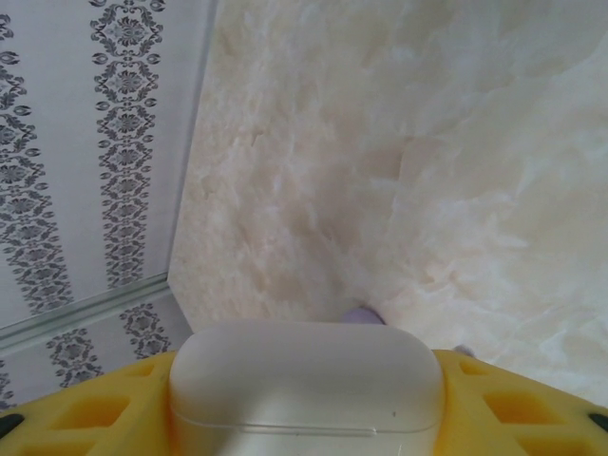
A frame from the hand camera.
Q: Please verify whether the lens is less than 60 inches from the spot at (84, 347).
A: yes
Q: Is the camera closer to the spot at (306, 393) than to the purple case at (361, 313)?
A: yes
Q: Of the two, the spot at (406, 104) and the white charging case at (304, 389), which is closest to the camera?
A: the white charging case at (304, 389)
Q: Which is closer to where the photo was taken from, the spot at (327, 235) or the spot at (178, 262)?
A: the spot at (327, 235)
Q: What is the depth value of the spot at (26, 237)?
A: approximately 20.9 inches
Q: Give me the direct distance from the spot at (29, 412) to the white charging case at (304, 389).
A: approximately 1.9 inches
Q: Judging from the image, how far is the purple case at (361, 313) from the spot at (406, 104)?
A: approximately 6.6 inches
